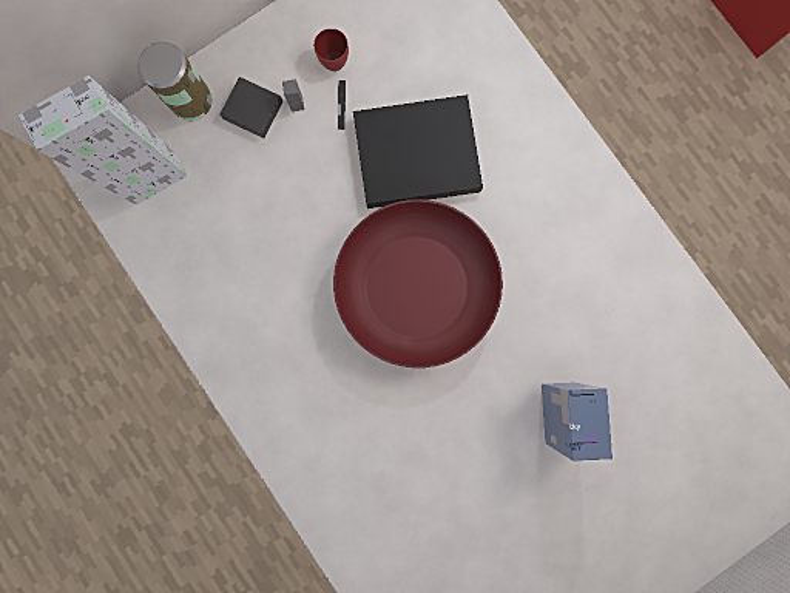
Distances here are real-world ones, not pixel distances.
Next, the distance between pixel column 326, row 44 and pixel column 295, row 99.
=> ~10.8cm
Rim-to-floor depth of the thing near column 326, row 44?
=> ~5.0cm
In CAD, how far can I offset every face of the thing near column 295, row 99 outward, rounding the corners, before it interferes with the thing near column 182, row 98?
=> ~11.9cm
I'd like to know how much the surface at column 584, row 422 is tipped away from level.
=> ~0 deg
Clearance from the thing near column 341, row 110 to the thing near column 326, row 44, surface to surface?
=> ~1.4cm
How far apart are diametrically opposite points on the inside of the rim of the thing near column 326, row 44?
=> ~4.8cm
